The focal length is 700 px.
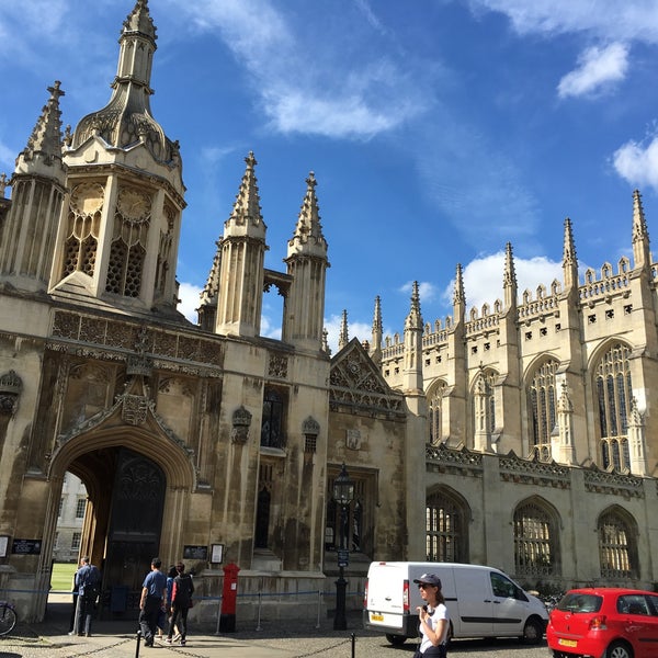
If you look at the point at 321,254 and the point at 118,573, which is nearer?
the point at 118,573

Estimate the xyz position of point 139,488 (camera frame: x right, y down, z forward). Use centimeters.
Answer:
(-460, 388, 1705)

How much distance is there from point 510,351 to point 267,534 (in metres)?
31.4

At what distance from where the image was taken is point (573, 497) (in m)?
26.2

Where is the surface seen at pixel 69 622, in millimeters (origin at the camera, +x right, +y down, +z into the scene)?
(-5720, 6469, 15453)

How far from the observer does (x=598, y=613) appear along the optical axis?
11.7 m

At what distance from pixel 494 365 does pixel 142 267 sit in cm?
3278

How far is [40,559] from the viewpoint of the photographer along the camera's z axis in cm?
1474

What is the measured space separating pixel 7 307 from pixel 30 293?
1.91ft

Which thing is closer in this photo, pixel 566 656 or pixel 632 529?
pixel 566 656

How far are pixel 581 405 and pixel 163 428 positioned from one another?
31808 millimetres

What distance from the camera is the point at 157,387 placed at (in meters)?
17.1

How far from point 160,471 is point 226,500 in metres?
1.79

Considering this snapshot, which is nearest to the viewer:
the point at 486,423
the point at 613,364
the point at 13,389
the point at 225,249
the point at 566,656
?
the point at 566,656

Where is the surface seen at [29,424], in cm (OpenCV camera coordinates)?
(-649, 208, 1517)

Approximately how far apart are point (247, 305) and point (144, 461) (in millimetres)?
4850

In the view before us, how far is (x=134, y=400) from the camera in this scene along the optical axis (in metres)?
16.5

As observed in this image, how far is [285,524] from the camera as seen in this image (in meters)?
18.1

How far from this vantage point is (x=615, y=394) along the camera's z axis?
41.4m

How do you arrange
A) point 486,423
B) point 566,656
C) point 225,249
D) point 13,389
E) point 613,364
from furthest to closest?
point 613,364 → point 486,423 → point 225,249 → point 13,389 → point 566,656

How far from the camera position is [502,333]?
47.0 meters

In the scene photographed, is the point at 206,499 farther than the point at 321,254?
No

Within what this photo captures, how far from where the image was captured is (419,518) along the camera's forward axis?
68.1ft
